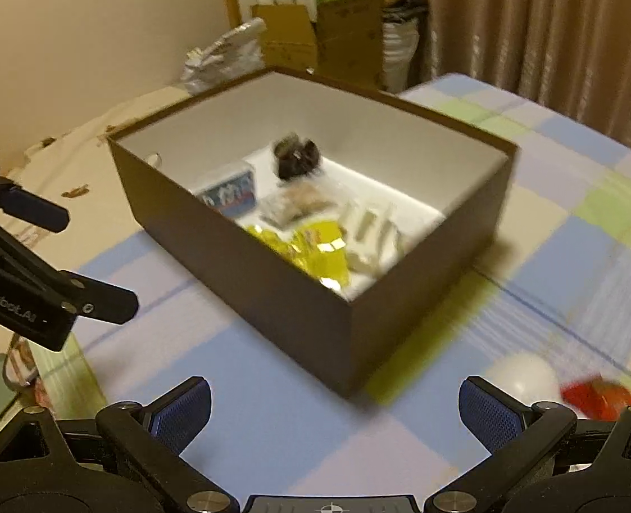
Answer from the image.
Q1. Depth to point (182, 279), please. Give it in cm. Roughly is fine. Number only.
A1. 40

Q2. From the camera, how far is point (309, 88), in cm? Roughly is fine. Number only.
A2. 49

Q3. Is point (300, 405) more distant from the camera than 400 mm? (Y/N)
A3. N

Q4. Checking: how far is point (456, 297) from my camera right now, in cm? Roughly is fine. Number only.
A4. 37

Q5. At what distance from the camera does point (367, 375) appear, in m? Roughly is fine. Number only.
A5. 0.30

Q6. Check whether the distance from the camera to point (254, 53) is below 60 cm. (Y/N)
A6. N

